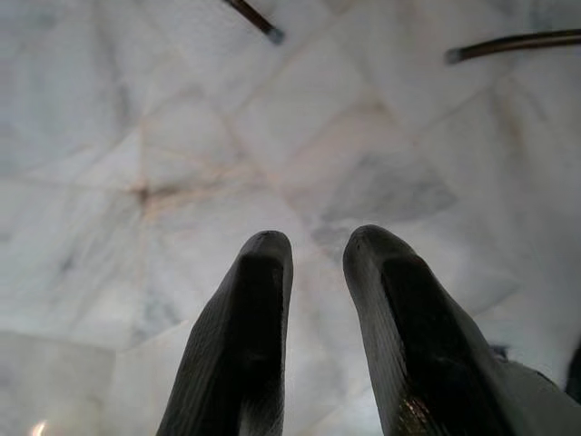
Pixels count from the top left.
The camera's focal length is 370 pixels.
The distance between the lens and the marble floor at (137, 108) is 0.804m.
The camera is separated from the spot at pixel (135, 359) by 0.753m.
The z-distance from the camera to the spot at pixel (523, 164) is 0.766m.
